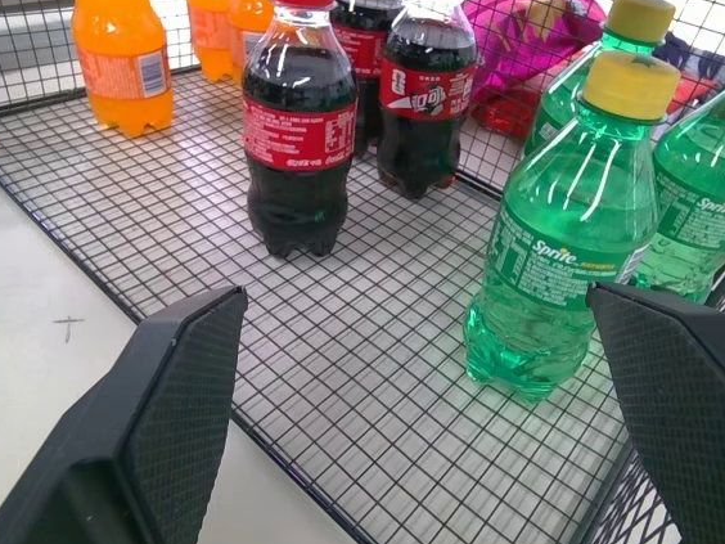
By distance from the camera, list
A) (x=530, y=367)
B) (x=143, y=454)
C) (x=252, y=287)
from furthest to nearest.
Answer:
(x=252, y=287)
(x=530, y=367)
(x=143, y=454)

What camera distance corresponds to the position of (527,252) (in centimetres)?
20.3

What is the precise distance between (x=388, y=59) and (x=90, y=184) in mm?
226

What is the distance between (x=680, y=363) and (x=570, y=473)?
191 millimetres

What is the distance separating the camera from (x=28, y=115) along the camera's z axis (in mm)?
423

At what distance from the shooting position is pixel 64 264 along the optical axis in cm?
30.0

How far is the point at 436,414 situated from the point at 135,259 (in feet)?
0.66

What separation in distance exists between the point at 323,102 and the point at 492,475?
20.0 cm

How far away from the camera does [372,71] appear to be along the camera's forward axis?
0.36 metres

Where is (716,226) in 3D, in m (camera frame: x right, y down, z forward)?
(0.176, -0.022, 0.245)

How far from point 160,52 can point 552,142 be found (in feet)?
1.00

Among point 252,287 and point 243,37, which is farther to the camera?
point 243,37

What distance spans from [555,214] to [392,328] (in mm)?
130

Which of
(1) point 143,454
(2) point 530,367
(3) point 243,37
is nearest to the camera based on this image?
(1) point 143,454

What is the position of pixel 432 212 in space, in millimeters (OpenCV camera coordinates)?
(53, -45, 383)

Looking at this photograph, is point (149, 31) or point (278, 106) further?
point (149, 31)

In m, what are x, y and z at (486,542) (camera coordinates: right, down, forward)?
(0.052, 0.113, 0.210)

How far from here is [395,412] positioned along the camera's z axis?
25.2 centimetres

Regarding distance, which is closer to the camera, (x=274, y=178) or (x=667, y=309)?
(x=667, y=309)

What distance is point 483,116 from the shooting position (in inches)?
18.90

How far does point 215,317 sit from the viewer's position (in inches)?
3.33

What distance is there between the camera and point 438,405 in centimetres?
25.8

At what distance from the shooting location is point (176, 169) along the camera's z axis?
39.0 centimetres
